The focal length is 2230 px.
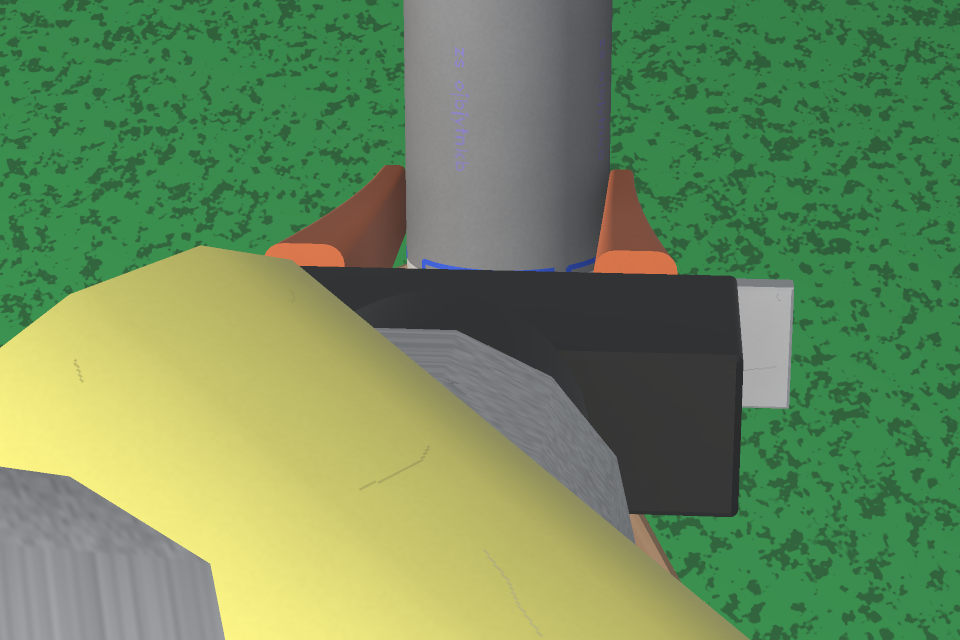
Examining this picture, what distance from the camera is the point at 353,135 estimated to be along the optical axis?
1.763 m

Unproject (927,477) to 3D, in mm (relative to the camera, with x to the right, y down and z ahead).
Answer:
(316, 111, 1571)

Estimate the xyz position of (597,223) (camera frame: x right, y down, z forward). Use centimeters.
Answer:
(2.6, -2.2, 49.7)

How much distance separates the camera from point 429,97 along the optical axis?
19.09 inches

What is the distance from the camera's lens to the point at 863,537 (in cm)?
154.6

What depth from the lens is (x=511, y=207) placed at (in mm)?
484

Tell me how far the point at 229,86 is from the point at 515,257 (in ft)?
4.382

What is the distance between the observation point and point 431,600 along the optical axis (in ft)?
0.728

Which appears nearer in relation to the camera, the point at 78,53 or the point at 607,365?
the point at 607,365

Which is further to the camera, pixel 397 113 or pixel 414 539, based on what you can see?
pixel 397 113

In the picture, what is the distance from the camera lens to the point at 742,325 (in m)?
0.405

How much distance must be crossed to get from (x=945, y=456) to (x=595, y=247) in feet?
3.706

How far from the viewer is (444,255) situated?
493mm

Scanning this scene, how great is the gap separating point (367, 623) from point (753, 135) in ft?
5.110

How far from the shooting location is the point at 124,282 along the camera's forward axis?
24.8 cm

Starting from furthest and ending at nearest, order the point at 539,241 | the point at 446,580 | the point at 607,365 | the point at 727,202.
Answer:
the point at 727,202, the point at 539,241, the point at 607,365, the point at 446,580

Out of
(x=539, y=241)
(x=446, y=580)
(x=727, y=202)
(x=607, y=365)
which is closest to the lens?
(x=446, y=580)

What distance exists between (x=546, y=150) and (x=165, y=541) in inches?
10.54

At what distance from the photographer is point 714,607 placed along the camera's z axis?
59.78 inches

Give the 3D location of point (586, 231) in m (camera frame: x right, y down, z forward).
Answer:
(0.024, -0.020, 0.494)

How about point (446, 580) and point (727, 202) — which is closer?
point (446, 580)

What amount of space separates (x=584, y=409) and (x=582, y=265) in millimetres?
141
